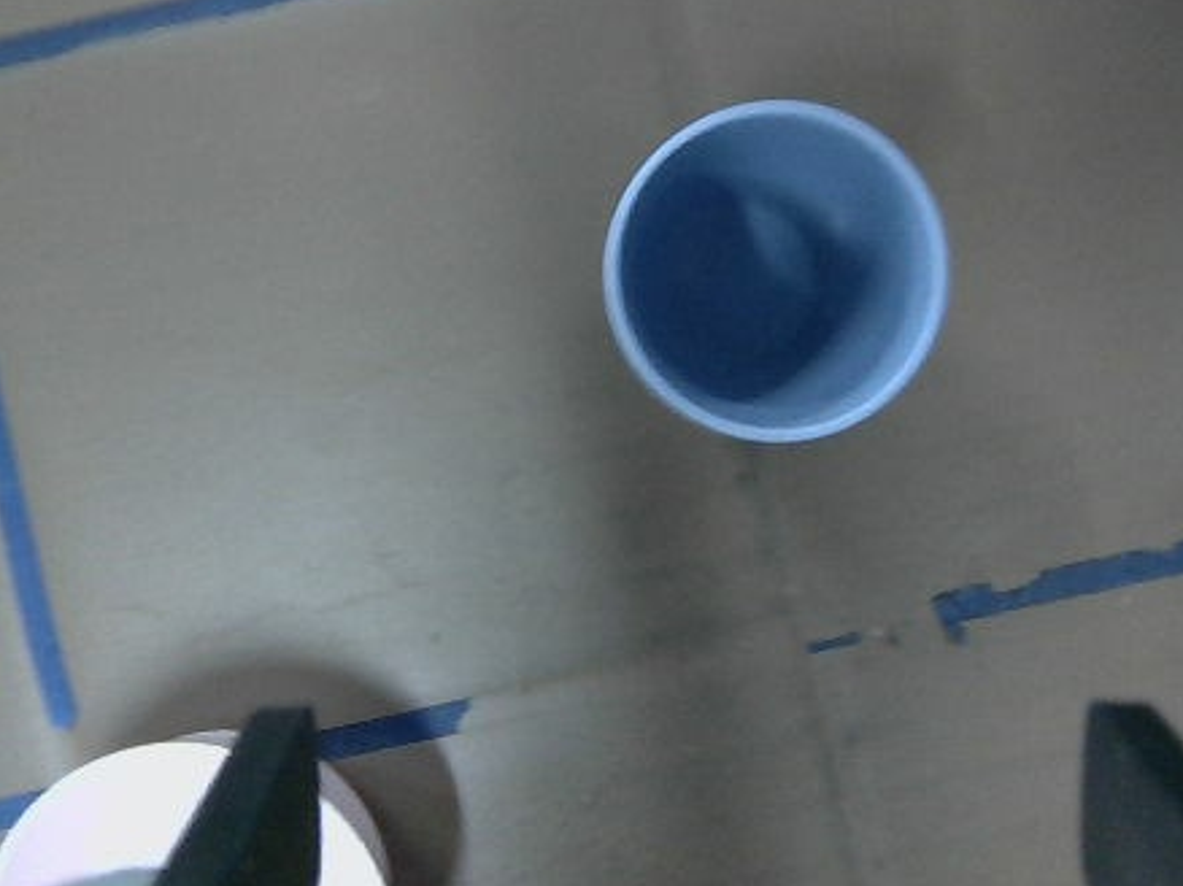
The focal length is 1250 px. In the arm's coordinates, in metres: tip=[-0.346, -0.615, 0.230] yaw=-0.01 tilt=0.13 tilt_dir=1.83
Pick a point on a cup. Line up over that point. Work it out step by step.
Cup: pixel (773, 257)
Spot straight below the gripper: (676, 469)
Error right in the image ≈ 0.031 m
Error up in the image ≈ 0.066 m
Image right, in the arm's axes = (cos(yaw), sin(yaw)) = (cos(-0.01), sin(-0.01)) = (1.000, -0.010)
Image up, in the arm's axes = (-sin(yaw), cos(yaw)) = (0.010, 1.000)
Move = error right × image right + error up × image up = 0.031 × (1.000, -0.010) + 0.066 × (0.010, 1.000) = (0.032, 0.066) m
New position = tip + move = (-0.346, -0.615) + (0.032, 0.066) = (-0.314, -0.549) m
Length of the move = √(0.032² + 0.066²) = 0.073 m
Lined up before moving (within 0.02 m)? 0.073 ≥ 0.02, so no
